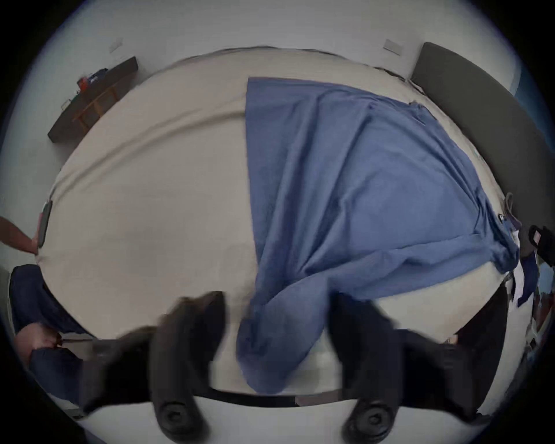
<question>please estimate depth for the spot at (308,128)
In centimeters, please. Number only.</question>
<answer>20.7</answer>
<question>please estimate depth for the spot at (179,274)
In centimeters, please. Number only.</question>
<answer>13.4</answer>
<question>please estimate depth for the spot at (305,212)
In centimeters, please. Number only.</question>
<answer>17.7</answer>
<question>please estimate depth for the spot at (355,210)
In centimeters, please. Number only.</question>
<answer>18.4</answer>
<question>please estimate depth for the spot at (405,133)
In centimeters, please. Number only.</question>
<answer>23.7</answer>
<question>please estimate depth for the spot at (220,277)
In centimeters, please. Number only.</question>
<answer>13.5</answer>
